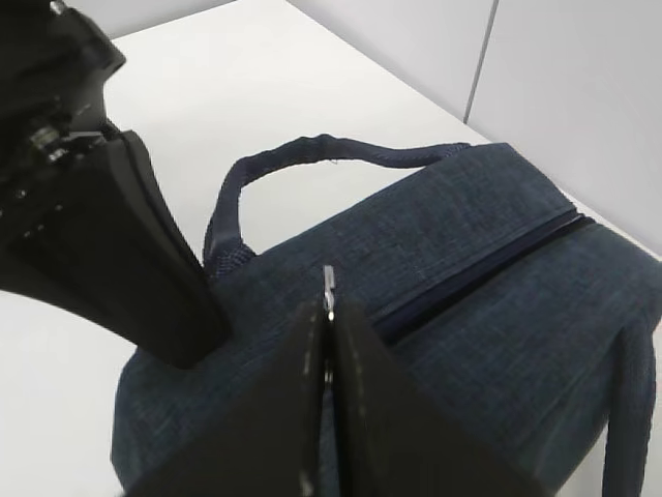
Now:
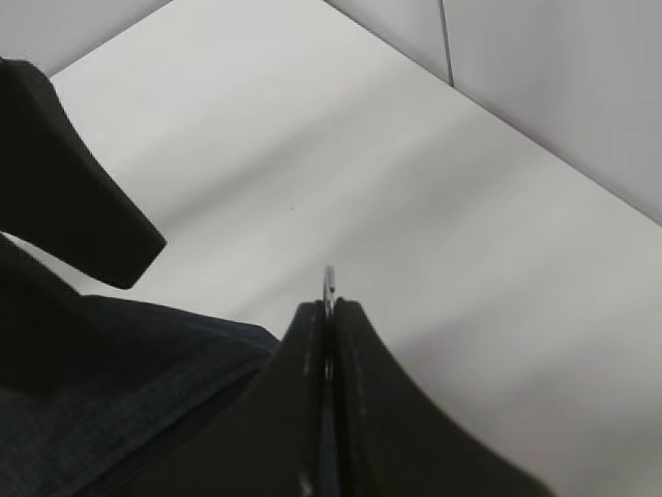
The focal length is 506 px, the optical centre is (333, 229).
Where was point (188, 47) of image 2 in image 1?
[237, 62]
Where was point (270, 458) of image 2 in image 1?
on the gripper
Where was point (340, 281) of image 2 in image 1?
hidden
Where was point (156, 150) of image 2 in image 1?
[228, 141]
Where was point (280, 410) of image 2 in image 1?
on the gripper
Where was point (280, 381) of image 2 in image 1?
on the gripper
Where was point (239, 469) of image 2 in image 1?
on the gripper
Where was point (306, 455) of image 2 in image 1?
on the gripper
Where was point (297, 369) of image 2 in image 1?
on the gripper
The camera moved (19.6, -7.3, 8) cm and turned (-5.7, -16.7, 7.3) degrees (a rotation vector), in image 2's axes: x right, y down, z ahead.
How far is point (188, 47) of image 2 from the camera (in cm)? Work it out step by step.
Same point in image 1: (237, 62)
Lens distortion: small
Without the rotation = (237, 62) rotated by (5.7, 16.7, -7.3) degrees = (361, 12)
Parallax in x = 361 - 188 = 173 px
Pixels from centre = 361 - 333 = 28 px
Depth = (focal length * move right - pixels from centre * move ahead) / parallax = (506 * 19.6 - 28 * 8) / 173 = (9917.6 - 224) / 173 = 9693.6 / 173 = 56.0 cm
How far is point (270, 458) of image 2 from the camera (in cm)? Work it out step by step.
Same point in image 1: it moves with the camera, so can't triangulate
Depth by eye ~ 6.3 cm
